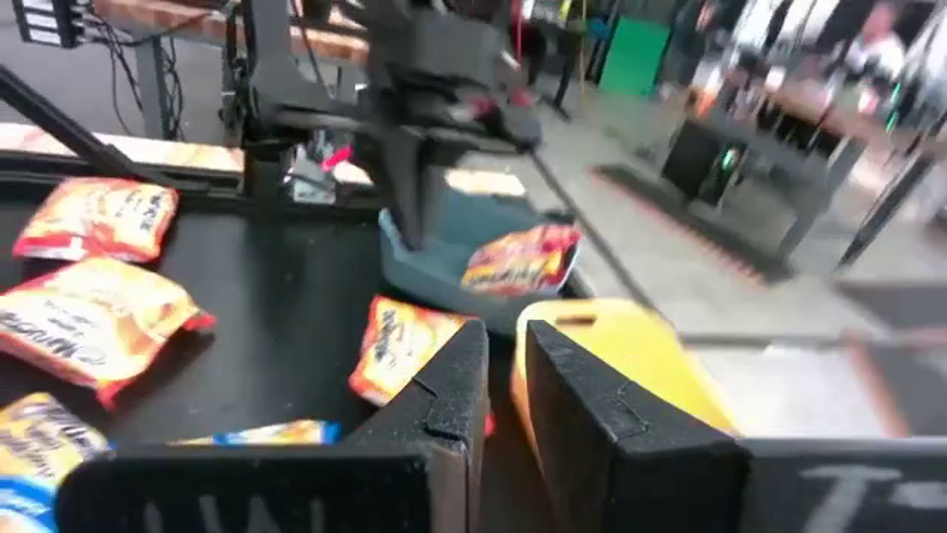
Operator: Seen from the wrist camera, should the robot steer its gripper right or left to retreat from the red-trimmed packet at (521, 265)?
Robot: left
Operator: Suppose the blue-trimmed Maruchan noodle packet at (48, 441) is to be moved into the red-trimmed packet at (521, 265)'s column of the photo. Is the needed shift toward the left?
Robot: no
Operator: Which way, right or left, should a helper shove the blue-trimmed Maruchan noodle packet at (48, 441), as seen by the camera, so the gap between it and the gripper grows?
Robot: left
